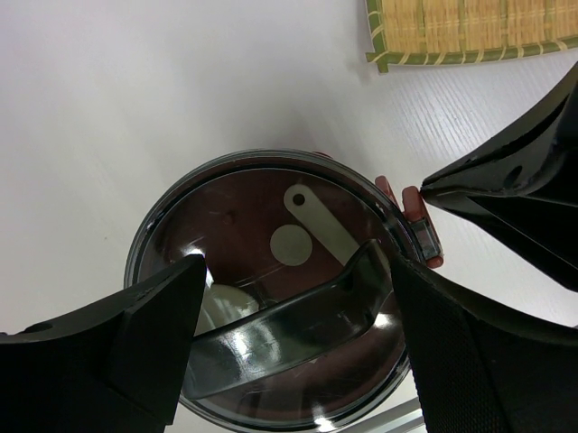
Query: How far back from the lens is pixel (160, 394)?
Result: Roughly 0.10 m.
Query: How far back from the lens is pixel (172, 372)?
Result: Roughly 0.11 m.
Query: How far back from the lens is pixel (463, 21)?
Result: Roughly 0.29 m.
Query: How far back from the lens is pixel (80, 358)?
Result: Roughly 0.07 m.
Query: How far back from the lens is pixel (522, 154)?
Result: Roughly 0.11 m.
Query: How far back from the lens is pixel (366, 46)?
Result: Roughly 0.31 m.
